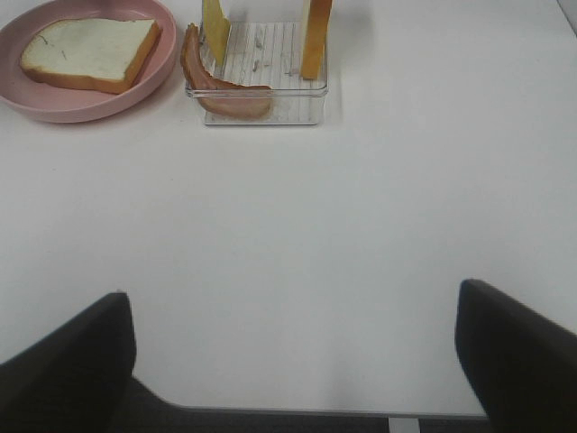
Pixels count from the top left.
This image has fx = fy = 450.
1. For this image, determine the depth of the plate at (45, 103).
462 millimetres.
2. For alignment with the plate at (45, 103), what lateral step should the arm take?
Left by 239 millimetres.
